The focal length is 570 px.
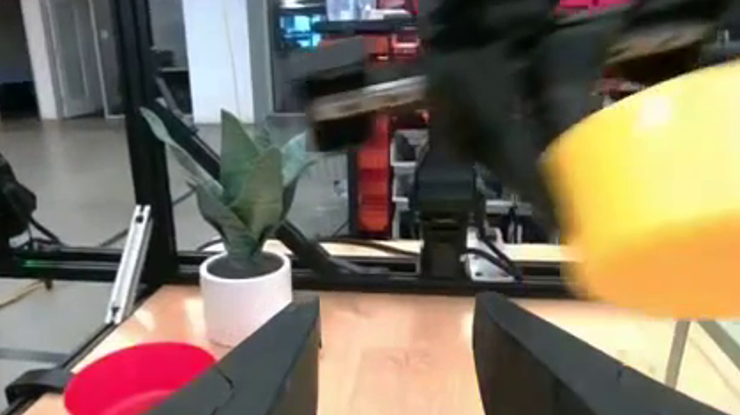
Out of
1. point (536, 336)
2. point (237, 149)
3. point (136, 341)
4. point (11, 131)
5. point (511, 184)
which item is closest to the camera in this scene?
point (536, 336)

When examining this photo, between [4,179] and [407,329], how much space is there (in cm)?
54.2

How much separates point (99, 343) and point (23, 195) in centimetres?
29.0

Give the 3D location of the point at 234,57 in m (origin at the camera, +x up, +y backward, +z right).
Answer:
(1.338, -5.058, -1.221)

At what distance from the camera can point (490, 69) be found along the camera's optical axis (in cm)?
22.5

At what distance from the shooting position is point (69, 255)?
2.586 feet

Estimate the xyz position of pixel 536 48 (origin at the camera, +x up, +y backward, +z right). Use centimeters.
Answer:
(6.5, -24.0, 6.8)

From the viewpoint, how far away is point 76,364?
0.543m

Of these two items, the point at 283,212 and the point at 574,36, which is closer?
the point at 574,36

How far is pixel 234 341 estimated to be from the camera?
22.69 inches

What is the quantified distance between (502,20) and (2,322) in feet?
9.543

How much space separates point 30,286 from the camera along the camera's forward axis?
9.315 feet

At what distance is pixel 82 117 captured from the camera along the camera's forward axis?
524.5 cm

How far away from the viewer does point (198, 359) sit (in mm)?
485

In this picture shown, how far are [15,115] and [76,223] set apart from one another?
2315 mm

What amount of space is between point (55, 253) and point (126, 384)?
0.405 meters

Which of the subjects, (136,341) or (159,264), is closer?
(136,341)

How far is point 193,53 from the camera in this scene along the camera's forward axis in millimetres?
5047

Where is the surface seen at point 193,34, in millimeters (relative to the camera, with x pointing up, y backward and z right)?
(1533, -5002, -1572)

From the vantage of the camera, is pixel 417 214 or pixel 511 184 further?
pixel 417 214

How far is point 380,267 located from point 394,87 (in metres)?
0.497

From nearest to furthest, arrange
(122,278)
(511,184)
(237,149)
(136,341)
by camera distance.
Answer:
(511,184) < (237,149) < (136,341) < (122,278)

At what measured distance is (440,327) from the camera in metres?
0.616
